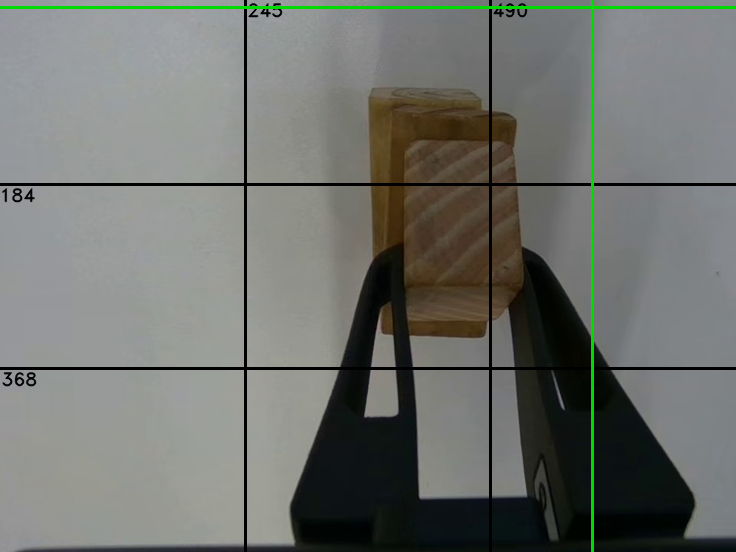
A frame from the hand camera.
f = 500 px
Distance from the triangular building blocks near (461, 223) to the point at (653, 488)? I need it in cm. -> ~6.2 cm
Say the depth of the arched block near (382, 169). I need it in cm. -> ~12.2 cm
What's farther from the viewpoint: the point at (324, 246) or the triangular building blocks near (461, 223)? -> the point at (324, 246)
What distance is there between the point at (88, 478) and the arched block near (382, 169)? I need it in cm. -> ~19.9 cm
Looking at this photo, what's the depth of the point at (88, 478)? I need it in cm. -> ~22.7 cm
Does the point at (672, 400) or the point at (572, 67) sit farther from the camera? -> the point at (672, 400)
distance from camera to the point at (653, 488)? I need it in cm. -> ~6.2 cm
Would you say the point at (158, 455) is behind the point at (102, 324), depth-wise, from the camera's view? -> yes
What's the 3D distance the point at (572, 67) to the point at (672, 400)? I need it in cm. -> ~14.5 cm
